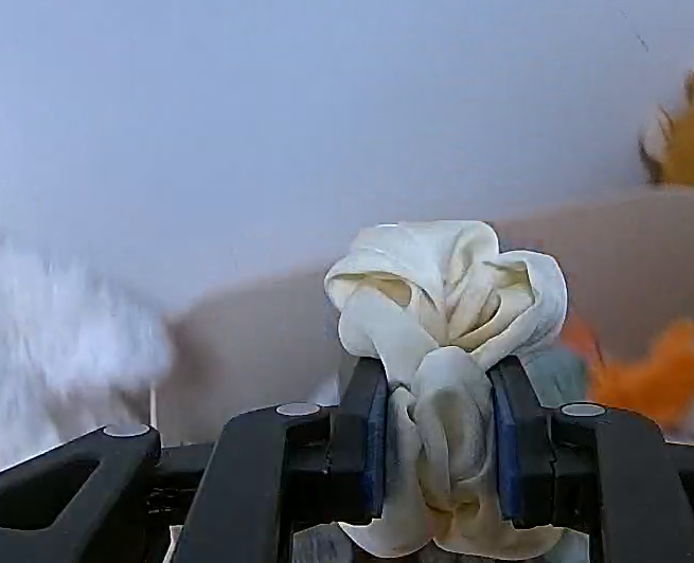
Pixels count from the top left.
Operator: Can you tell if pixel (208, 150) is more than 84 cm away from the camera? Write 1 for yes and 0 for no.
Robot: 0
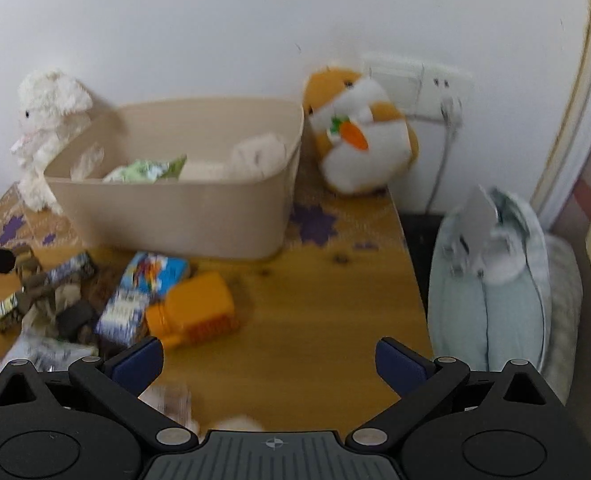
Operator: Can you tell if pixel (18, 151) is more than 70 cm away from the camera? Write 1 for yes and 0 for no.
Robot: 0
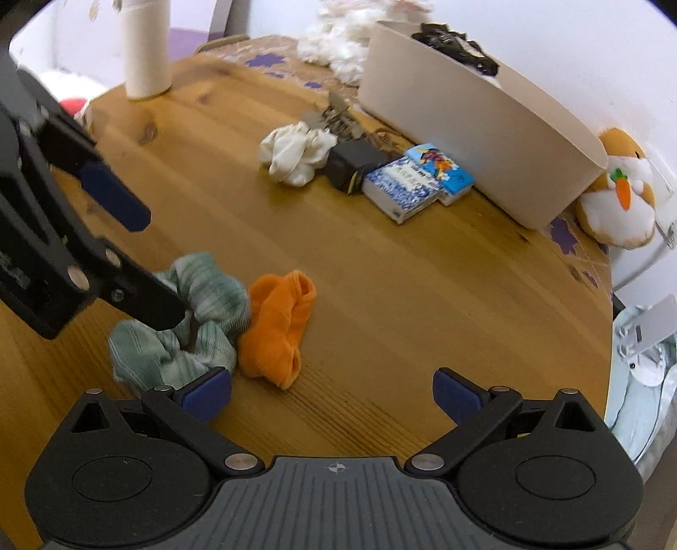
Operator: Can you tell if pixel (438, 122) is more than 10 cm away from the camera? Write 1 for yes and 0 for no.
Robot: 1
